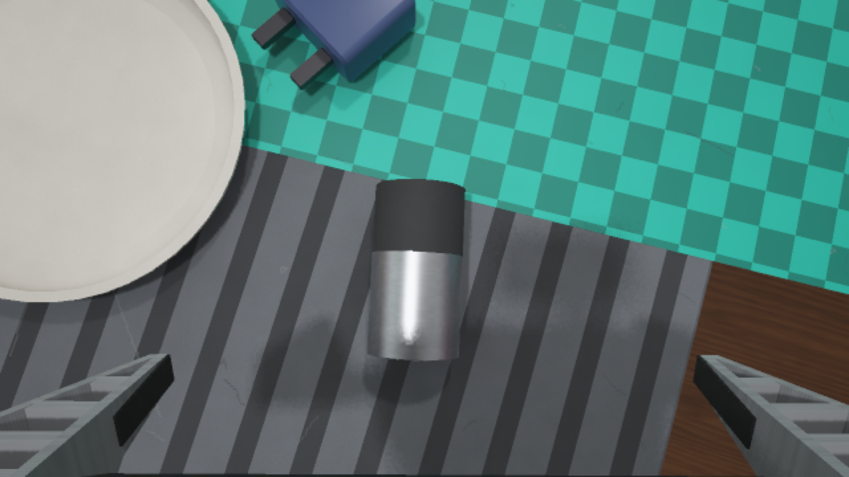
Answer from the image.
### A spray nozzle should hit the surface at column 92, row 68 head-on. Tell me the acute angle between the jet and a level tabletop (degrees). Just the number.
90

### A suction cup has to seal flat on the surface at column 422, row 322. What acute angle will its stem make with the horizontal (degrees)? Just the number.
80

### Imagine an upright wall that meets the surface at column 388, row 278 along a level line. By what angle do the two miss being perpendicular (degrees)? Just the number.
37

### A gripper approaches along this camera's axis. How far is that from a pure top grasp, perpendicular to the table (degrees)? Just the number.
6

